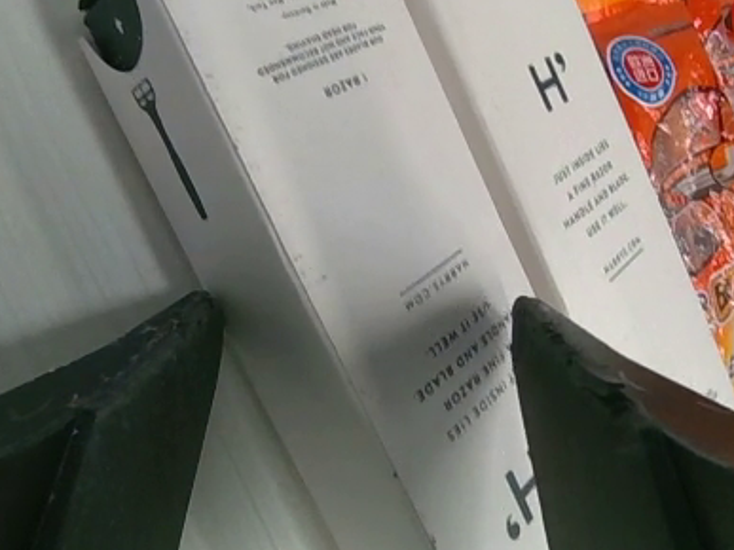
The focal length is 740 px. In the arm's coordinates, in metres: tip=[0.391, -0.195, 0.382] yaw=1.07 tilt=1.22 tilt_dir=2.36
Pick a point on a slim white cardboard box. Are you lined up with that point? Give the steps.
Slim white cardboard box: pixel (281, 107)
Spot straight below the gripper: (361, 309)
Gap right in the picture ≈ -0.028 m
Gap up in the picture ≈ 0.033 m
Picture right, in the arm's axes = (cos(yaw), sin(yaw)) = (cos(1.07), sin(1.07)) = (0.480, 0.877)
Picture up, in the arm's axes = (-sin(yaw), cos(yaw)) = (-0.877, 0.480)
Move = gap right · picture right + gap up · picture up = -0.028 · (0.480, 0.877) + 0.033 · (-0.877, 0.480) = (-0.042, -0.009) m
New position = tip + move = (0.391, -0.195) + (-0.042, -0.009) = (0.349, -0.204) m
Length of the move = √((-0.042)² + (-0.009)²) = 0.043 m
Lined up (within 0.02 m)? 0.043 ≥ 0.02, so no
